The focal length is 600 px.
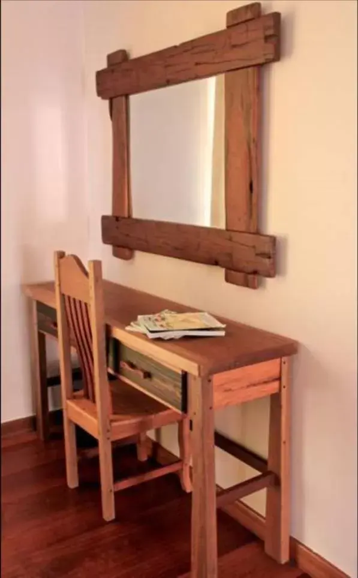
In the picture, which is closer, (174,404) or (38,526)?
(174,404)

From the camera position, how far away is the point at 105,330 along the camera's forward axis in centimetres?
207

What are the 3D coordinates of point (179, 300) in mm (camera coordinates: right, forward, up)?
(2, 2398, -44)

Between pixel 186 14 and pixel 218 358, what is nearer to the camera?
pixel 218 358

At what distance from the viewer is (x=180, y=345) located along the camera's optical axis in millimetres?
1813

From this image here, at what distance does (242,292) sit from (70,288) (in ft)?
2.02

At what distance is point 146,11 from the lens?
239 cm

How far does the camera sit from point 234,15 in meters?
1.91

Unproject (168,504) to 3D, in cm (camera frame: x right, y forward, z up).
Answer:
(-4, 229, -82)

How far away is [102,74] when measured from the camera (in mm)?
2646

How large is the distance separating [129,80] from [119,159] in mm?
332

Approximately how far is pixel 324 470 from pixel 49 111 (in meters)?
1.82

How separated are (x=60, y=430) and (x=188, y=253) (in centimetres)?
119

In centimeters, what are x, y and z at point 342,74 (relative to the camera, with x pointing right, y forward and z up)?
(44, 162, 58)

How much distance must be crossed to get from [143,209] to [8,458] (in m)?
1.24

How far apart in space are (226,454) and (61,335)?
76cm

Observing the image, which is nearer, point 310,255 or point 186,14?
point 310,255

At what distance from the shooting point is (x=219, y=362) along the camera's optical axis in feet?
5.49

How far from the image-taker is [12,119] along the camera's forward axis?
0.90 meters

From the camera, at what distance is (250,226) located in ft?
6.41

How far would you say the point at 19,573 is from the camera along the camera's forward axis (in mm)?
1890
